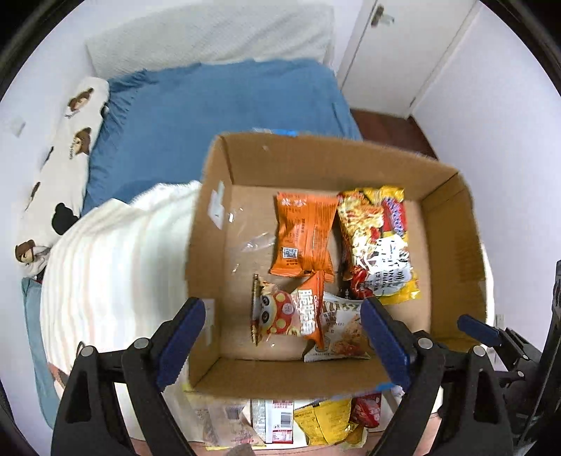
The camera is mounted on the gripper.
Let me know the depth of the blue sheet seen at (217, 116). Approx. 747mm.
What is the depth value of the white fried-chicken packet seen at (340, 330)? Approx. 206mm.
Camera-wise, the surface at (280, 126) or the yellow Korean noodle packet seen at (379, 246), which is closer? The yellow Korean noodle packet seen at (379, 246).
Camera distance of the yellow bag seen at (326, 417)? Approx. 190mm.
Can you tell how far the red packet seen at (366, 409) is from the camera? Approx. 201mm.
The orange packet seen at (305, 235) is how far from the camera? Approx. 238mm.
